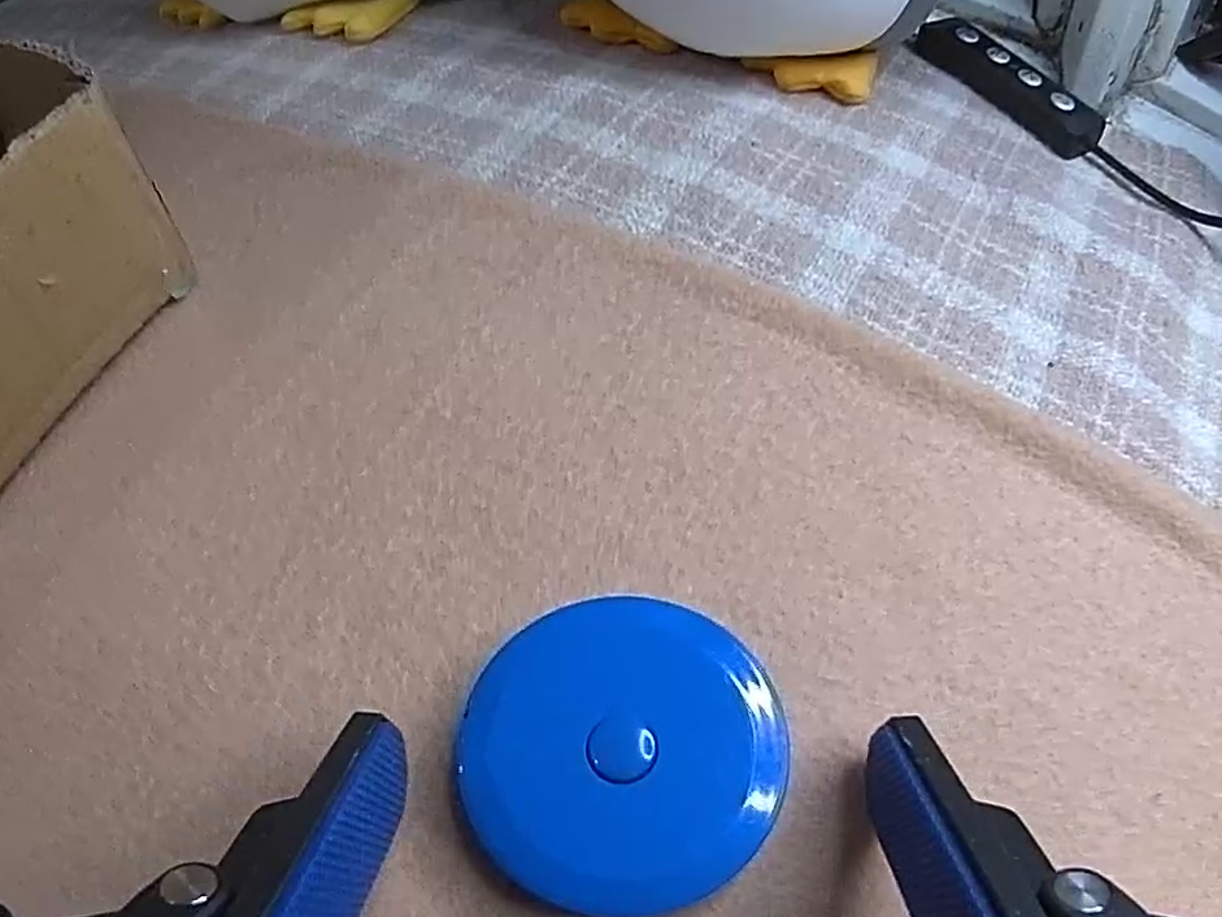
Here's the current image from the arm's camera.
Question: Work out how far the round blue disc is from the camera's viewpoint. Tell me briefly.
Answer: Depth: 0.114 m.

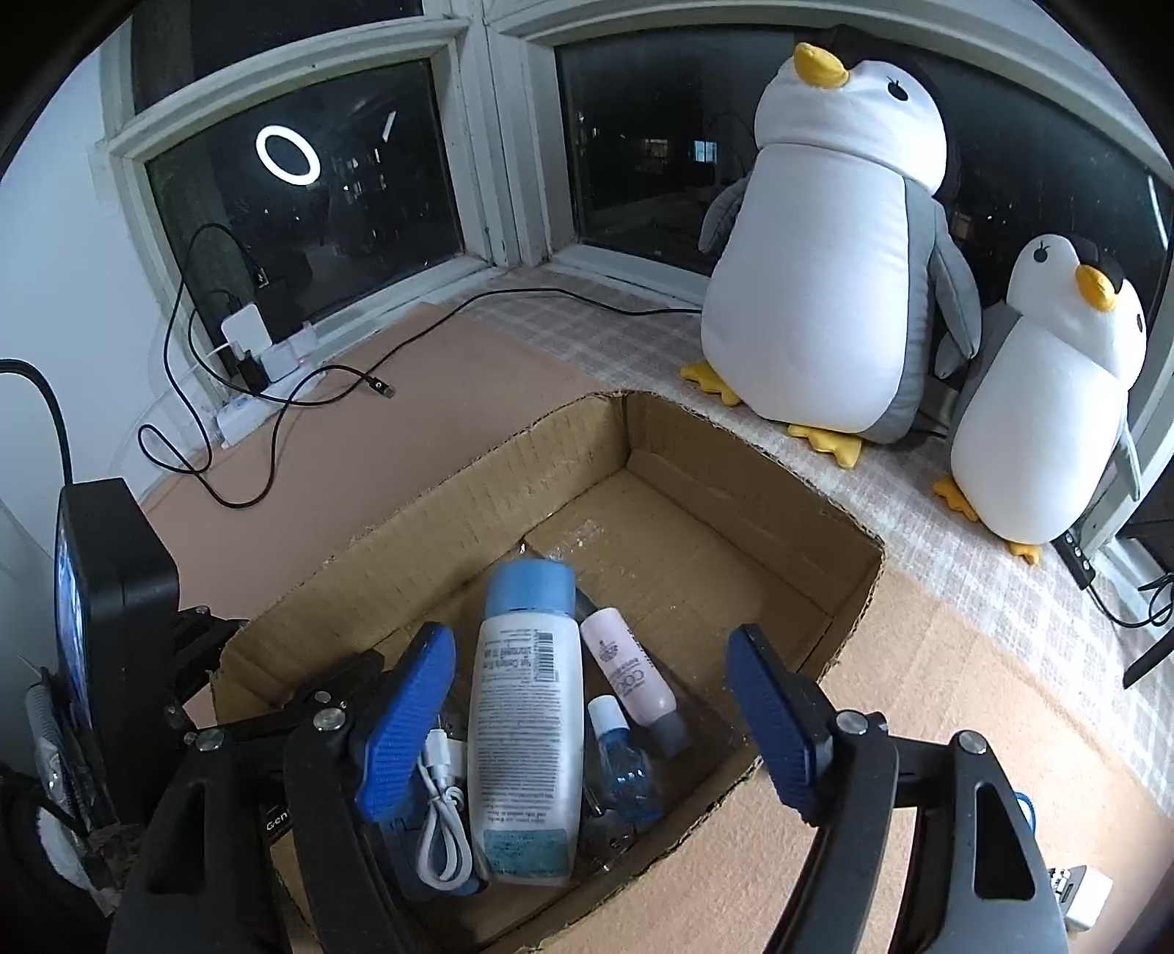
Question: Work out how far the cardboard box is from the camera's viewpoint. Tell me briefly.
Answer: Depth: 0.247 m.

